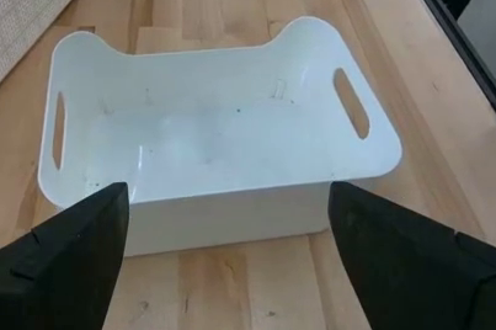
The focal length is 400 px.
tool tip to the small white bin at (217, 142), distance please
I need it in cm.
20.6 centimetres
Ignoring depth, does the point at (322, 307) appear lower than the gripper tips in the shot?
yes
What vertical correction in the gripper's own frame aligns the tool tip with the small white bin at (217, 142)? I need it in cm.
down 6.3 centimetres
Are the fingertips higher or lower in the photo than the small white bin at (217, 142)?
lower
